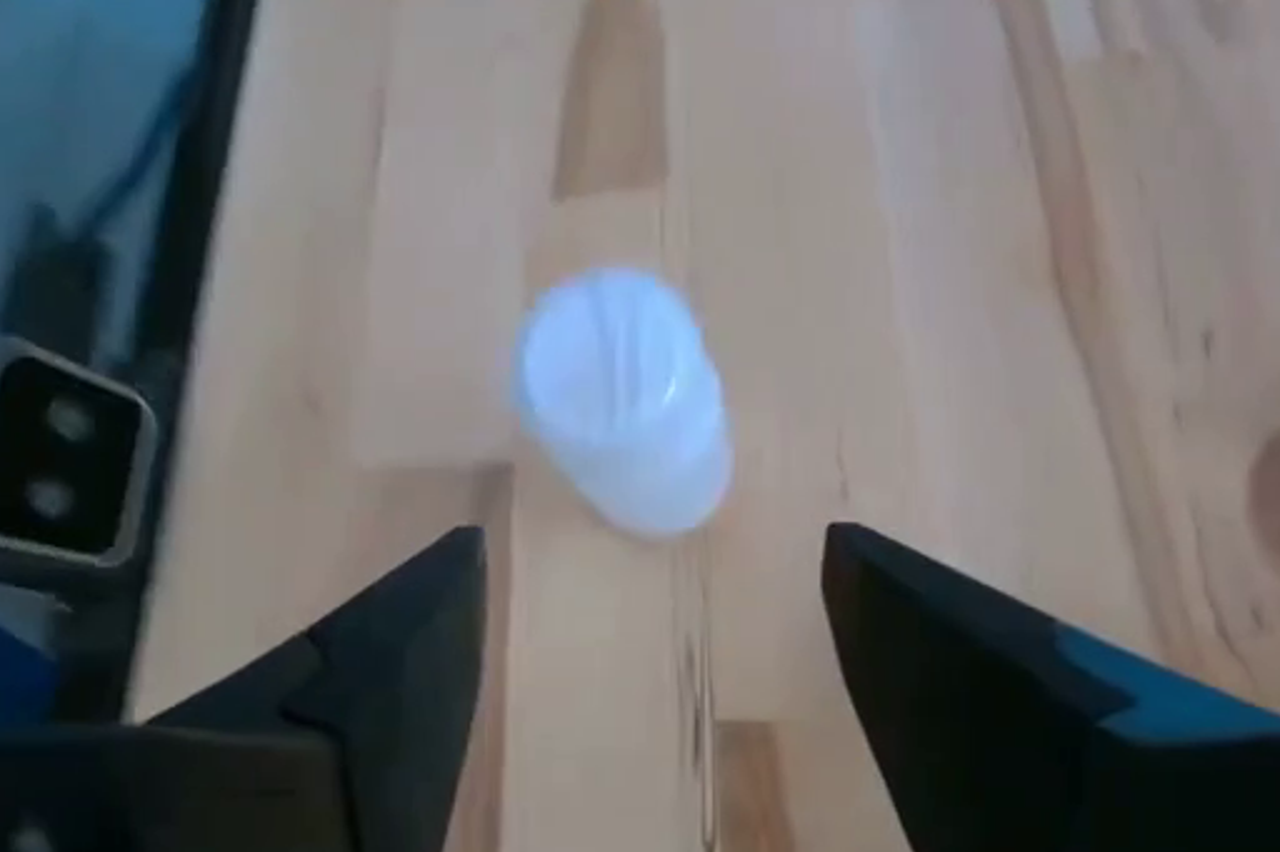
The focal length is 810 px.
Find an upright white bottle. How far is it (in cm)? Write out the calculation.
Location: (626, 430)
Opposite edges: (542, 441), (715, 370)
Span in the image = sqrt((715 - 542)^2 + (441 - 370)^2) = 187 px
Real span: about 3.0 cm
Depth = focal length * real span / span in the image = 810 * 3.0 / 187 = 13.0 cm
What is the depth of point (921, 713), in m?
0.082
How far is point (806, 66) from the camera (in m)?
0.205
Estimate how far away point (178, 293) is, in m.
0.225
